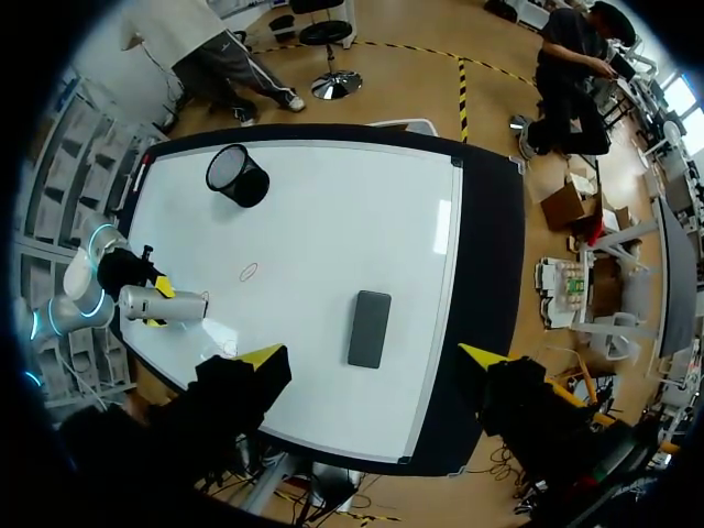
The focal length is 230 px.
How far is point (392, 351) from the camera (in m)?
0.35
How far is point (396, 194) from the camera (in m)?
0.38
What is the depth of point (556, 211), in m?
1.01
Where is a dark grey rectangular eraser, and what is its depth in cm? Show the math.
Location: (372, 307)
Edge pixels: (352, 326), (384, 332)
Size in pixels = sqrt((384 - 352)^2 + (332 - 326)^2) = 33 px
True size ≈ 4.7 cm
Distance = focal length * true size / size in pixels = 230 * 4.7 / 33 = 32.8 cm
